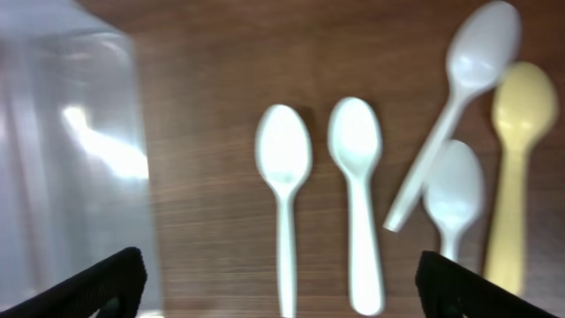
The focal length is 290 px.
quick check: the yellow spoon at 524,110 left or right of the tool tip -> Easy: right.
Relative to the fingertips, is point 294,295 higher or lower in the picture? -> Point 294,295 is lower in the picture.
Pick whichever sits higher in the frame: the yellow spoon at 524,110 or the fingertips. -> The yellow spoon at 524,110 is higher in the frame.
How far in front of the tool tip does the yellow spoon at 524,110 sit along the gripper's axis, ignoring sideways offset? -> That'd be 4.5 in.
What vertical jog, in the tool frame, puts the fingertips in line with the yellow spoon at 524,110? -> You'd move 0.8 in up.
